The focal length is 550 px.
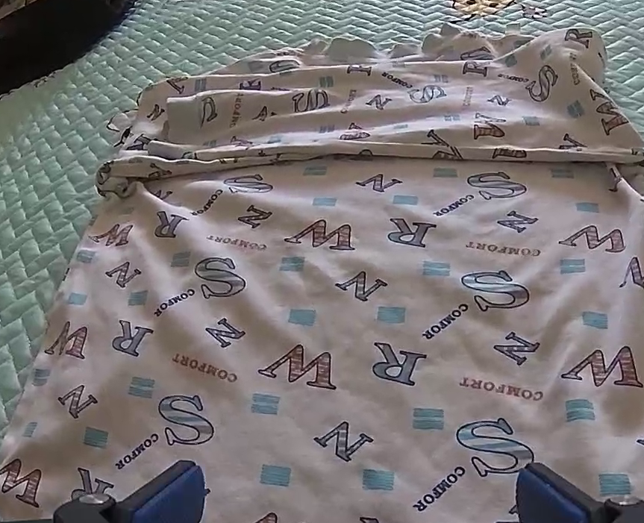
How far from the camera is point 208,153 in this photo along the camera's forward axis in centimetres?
37.1

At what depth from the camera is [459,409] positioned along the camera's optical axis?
0.218m

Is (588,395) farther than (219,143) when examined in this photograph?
No

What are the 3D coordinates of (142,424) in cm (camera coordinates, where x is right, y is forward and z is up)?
(-8.5, 24.3, -7.4)

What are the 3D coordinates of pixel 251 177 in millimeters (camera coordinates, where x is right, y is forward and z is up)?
(-45, 351, 54)

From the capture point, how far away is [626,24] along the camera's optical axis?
446 millimetres

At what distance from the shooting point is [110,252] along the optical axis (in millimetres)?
325

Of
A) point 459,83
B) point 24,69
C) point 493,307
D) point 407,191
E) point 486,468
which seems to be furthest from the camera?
point 24,69

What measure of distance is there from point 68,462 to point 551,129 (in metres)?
0.330

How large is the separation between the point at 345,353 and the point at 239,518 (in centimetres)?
8.7

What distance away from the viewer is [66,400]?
25.2 centimetres

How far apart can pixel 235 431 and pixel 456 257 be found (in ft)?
0.443

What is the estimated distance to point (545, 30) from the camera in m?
0.449

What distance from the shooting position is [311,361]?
25.0cm

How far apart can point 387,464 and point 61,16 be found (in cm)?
67.9

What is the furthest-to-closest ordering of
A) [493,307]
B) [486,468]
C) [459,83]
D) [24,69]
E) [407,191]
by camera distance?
[24,69] → [459,83] → [407,191] → [493,307] → [486,468]

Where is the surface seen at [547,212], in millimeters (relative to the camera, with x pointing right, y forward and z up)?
(120, 281, 29)

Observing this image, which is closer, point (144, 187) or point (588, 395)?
point (588, 395)

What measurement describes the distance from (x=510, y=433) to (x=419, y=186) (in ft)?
0.517

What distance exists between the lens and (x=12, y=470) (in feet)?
0.756

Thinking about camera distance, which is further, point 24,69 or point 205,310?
point 24,69

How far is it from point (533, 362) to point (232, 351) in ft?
0.455

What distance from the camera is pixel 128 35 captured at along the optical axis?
64.3 centimetres
